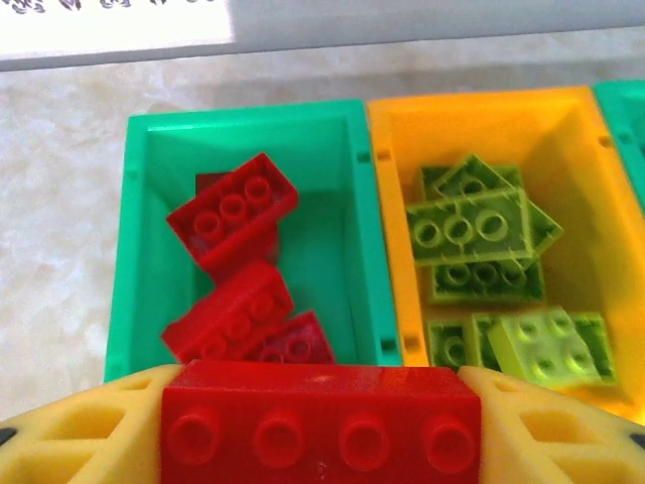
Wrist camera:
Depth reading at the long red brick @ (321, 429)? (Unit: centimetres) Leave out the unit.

7.0

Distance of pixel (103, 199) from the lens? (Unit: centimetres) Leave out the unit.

27.0

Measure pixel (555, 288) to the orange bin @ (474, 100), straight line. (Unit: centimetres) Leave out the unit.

12.2

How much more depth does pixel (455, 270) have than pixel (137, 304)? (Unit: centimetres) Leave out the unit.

5.8

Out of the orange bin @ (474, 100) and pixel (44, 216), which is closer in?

orange bin @ (474, 100)

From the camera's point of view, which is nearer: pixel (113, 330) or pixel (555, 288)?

pixel (113, 330)

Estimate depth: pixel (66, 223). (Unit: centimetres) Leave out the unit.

26.4

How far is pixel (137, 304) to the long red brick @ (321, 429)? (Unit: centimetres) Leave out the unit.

12.8

